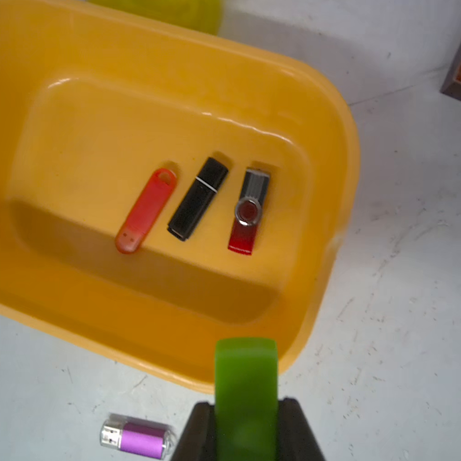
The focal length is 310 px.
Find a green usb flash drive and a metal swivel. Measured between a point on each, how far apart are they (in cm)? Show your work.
Green usb flash drive: at (245, 368), depth ≈ 8.2 cm
Metal swivel: at (249, 210), depth ≈ 20.8 cm
Offset in the image plane ≈ 5.3 cm
Depth offset = 20.8 - 8.2 = 12.6 cm
Distance = sqrt(offset in the image plane^2 + depth offset^2) = sqrt(5.3^2 + 12.6^2) = 13.7 cm
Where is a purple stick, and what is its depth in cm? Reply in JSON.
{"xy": [142, 440], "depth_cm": 21.8}
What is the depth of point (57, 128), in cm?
23.6
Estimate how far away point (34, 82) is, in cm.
23.0
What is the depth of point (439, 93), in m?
0.210
